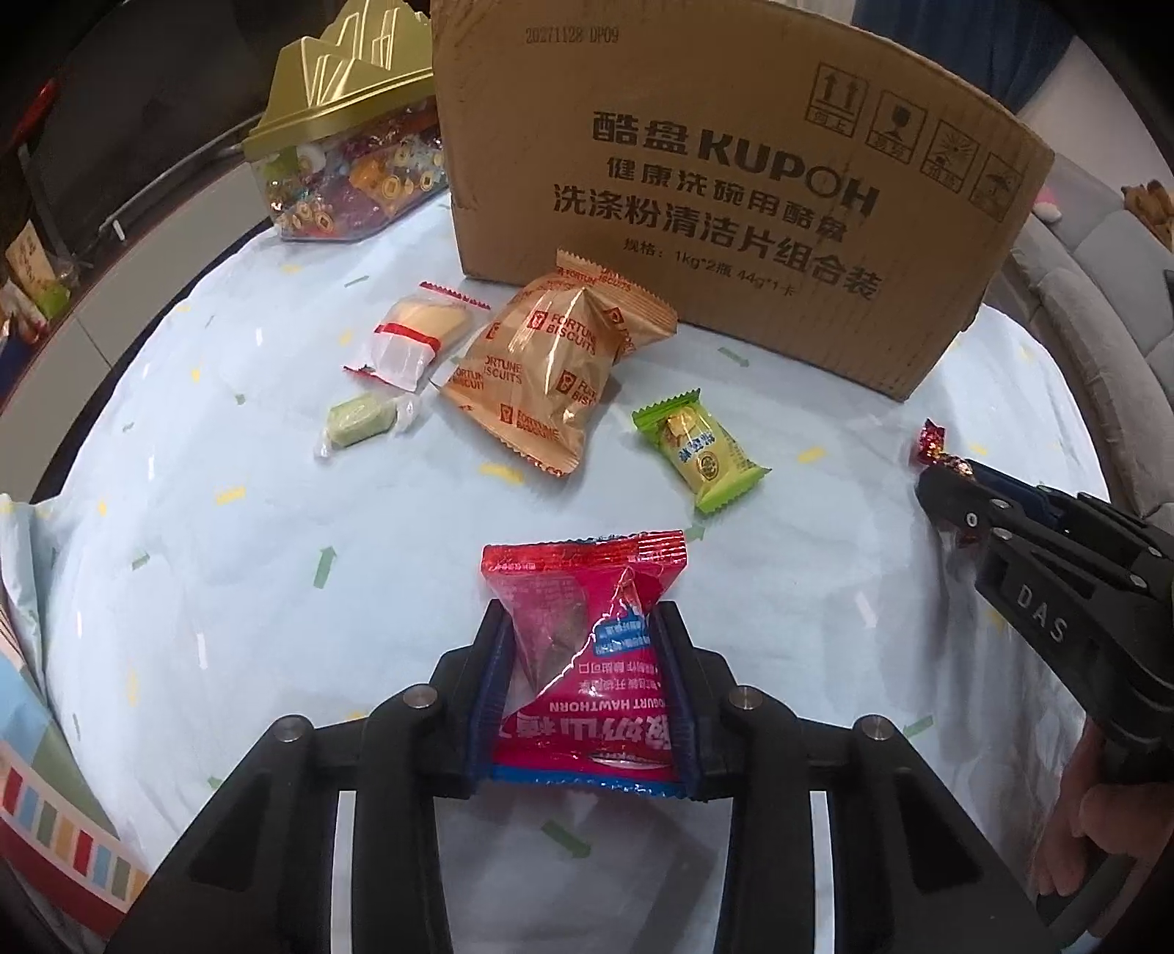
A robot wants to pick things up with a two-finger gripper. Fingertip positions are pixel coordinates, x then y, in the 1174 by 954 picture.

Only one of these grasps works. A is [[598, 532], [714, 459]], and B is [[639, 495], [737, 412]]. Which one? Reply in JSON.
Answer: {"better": "B", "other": "finger_hits_object"}

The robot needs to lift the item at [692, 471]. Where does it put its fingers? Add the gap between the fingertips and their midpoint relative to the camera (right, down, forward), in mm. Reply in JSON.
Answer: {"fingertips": [[649, 483], [740, 426]], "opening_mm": 45, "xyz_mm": [41, -16, 153]}

